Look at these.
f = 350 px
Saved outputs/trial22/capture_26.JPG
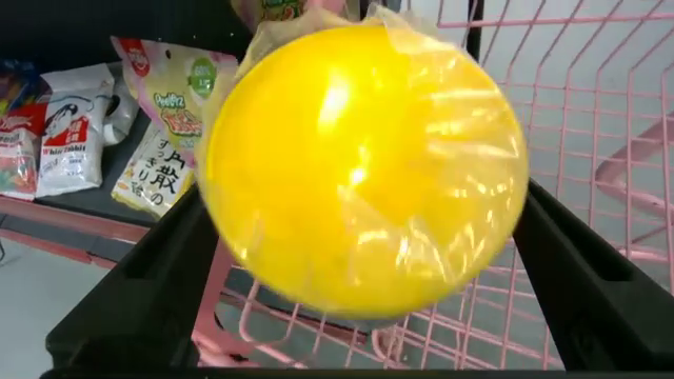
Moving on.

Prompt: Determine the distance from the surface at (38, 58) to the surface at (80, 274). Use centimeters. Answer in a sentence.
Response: The real-world distance between the surface at (38, 58) and the surface at (80, 274) is approximately 70.5 cm.

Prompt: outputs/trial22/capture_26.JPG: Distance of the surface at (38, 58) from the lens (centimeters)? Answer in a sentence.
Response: The distance between the lens and the surface at (38, 58) is 72.2 cm.

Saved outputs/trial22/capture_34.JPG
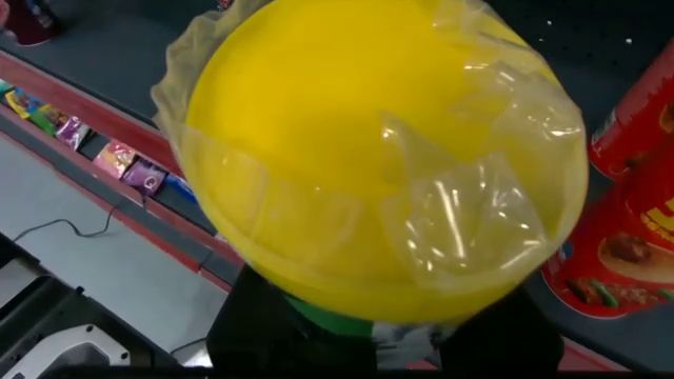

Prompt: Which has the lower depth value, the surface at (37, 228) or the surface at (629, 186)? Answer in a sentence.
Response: Between the surface at (629, 186) and the surface at (37, 228), the nearer to the camera turns out to be the surface at (629, 186).

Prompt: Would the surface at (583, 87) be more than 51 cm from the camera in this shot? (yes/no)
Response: No.

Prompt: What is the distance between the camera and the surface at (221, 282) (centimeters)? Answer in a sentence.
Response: From the lens, the surface at (221, 282) is about 112.2 cm away.

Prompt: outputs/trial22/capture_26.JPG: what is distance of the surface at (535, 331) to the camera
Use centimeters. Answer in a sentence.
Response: The surface at (535, 331) has a depth from the camera of 75.5 cm.

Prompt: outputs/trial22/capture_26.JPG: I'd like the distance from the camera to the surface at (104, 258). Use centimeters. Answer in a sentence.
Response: The range from the camera to the surface at (104, 258) is 101.3 cm.

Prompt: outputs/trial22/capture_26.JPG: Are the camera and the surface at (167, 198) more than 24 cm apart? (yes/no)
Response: Yes.

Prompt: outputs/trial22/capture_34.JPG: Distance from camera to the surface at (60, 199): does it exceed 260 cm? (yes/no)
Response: No.

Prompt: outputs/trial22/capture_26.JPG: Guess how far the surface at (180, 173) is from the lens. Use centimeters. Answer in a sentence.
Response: From the lens, the surface at (180, 173) is about 47.4 cm away.

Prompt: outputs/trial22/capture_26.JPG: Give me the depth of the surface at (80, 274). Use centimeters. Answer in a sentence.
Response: From where the picture was taken, the surface at (80, 274) is about 111.5 cm away.

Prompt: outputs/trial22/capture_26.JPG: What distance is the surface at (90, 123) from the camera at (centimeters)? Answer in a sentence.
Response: As far as I can tell, the surface at (90, 123) is 54.4 cm from the camera.

